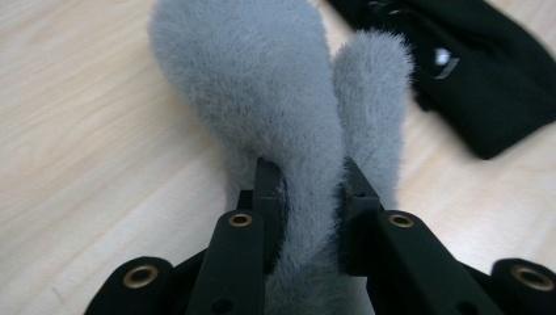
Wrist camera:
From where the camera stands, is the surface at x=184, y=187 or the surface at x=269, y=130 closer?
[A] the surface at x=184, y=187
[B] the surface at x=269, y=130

B

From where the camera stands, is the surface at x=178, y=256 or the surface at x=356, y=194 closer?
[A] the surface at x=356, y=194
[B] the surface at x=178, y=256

A

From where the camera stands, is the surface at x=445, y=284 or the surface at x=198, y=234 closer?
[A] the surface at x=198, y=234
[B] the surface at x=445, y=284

B

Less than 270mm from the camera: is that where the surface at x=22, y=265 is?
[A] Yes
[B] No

A

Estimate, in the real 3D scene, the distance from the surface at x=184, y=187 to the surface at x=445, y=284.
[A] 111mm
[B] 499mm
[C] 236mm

A

